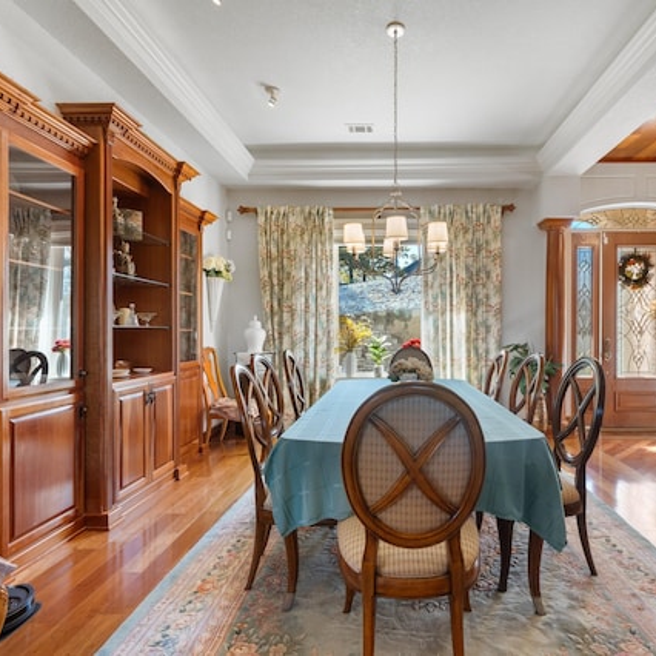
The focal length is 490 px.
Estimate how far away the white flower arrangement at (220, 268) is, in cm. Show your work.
Edge pixels: (202, 268), (235, 268)
True size ~ 33.0 cm
Size in pixels = 235 - 202 = 33 px
Depth = focal length * true size / size in pixels = 490 * 33.0 / 33 = 490.0 cm
